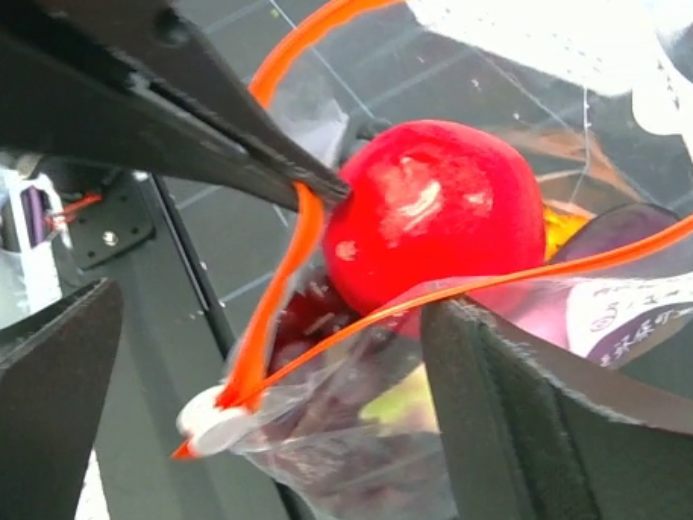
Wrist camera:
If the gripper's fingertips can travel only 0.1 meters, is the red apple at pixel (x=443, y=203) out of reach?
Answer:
no
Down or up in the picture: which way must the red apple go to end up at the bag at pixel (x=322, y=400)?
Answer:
down
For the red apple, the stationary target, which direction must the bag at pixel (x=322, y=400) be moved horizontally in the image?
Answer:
right
